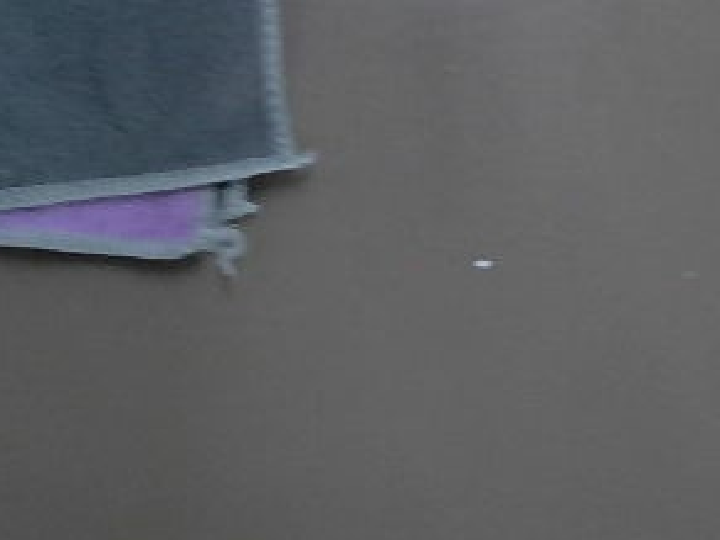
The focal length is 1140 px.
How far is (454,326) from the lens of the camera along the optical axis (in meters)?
0.339

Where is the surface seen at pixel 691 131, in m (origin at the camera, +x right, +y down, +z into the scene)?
(0.101, -0.042, 0.343)

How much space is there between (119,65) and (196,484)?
0.125 metres

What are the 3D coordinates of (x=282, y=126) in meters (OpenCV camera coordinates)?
(-0.023, -0.042, 0.336)

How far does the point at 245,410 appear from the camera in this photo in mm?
336

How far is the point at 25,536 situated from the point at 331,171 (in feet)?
0.455

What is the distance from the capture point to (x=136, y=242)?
1.089 feet

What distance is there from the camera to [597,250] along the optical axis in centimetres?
34.1

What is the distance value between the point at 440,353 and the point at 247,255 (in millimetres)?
64

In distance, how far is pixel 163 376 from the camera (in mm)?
337

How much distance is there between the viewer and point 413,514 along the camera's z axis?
33.4 cm

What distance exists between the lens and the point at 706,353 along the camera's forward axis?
1.110ft

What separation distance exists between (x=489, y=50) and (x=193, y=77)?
0.292 feet

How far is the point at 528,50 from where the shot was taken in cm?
34.5

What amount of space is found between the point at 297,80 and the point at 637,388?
0.451 feet

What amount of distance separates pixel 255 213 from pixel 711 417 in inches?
5.86

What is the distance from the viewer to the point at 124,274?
339 mm

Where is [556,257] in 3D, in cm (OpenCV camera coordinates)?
(5.9, -0.4, 34.0)
